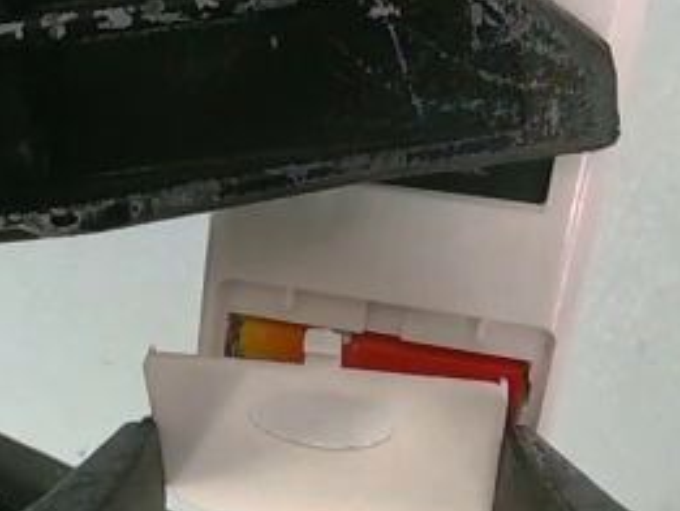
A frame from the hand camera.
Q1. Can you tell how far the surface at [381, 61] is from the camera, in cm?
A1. roughly 12.4 cm

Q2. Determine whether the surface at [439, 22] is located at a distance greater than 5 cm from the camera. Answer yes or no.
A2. yes

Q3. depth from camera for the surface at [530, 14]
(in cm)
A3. roughly 12.4 cm

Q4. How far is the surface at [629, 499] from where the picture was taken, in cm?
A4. roughly 36.8 cm

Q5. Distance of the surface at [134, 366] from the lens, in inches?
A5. roughly 14.3 in

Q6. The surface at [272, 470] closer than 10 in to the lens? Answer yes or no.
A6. yes

